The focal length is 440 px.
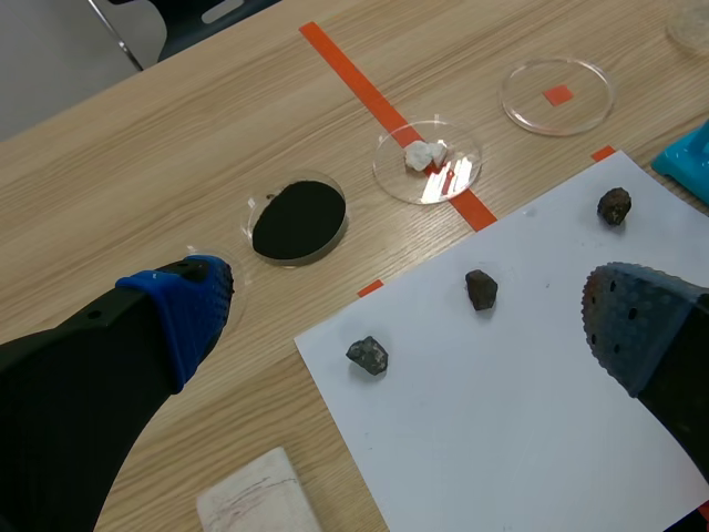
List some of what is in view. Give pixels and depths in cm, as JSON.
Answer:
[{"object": "paper", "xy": [499, 444], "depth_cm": 26.2}]

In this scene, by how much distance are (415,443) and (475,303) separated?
101 mm

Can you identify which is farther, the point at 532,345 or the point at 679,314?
the point at 532,345

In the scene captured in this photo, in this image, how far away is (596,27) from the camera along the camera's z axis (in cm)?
40.8

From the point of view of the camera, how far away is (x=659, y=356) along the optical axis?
8.1 centimetres

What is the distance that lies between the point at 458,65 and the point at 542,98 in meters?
0.087

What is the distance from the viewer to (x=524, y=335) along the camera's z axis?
290mm

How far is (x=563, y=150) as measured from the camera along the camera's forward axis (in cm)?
35.2

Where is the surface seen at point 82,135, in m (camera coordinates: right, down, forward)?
(-0.290, -0.145, 0.453)

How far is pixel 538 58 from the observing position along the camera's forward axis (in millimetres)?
401

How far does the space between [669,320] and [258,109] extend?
42.1 cm

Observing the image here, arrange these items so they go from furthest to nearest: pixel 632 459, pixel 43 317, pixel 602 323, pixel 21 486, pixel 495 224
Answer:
pixel 43 317
pixel 495 224
pixel 632 459
pixel 602 323
pixel 21 486

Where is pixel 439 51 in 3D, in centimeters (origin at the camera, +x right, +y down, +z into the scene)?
(7.9, -21.9, 42.6)

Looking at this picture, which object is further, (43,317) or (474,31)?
(474,31)

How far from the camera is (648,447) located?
250 millimetres

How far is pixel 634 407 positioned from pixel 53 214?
0.499 metres

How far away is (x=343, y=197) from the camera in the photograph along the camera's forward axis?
0.360 metres

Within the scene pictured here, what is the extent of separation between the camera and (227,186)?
15.37 inches
